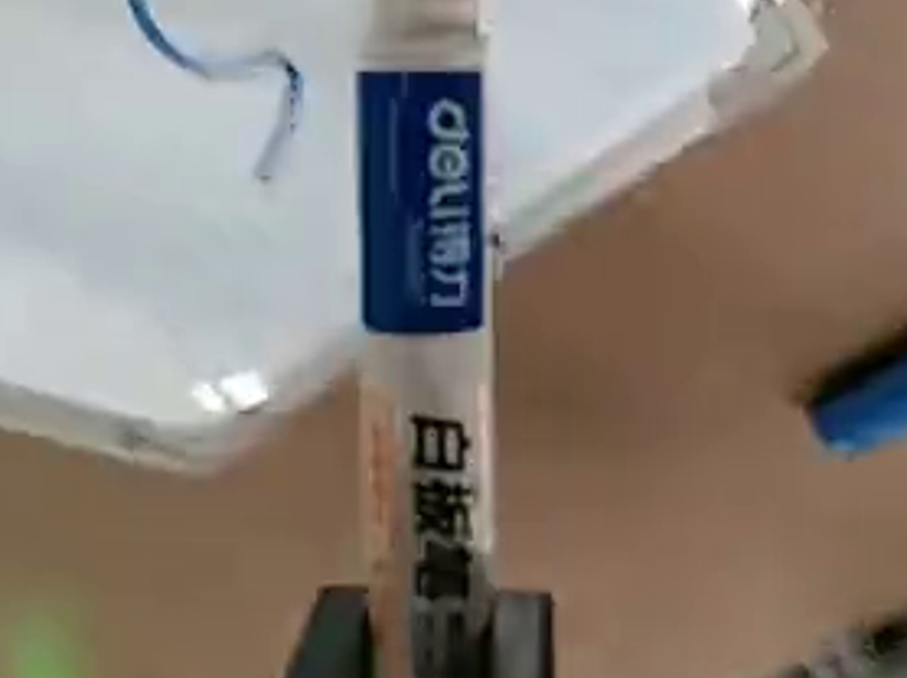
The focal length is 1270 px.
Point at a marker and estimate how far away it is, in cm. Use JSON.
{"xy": [422, 50], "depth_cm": 12.7}
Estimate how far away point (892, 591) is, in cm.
110.3
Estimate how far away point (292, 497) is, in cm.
57.4
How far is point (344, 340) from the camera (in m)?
0.48
